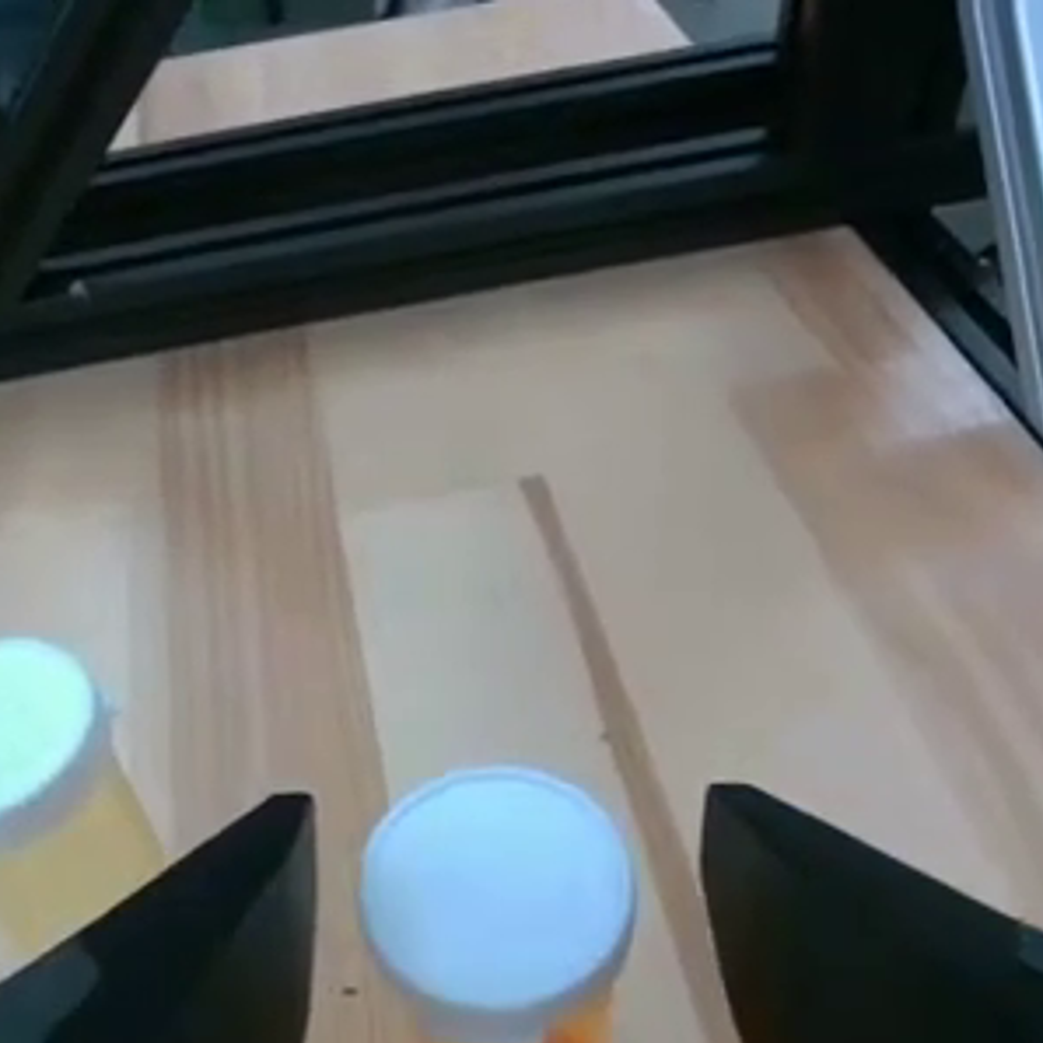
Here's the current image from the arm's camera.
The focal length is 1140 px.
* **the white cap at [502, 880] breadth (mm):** 26
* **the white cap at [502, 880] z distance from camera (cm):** 10.8
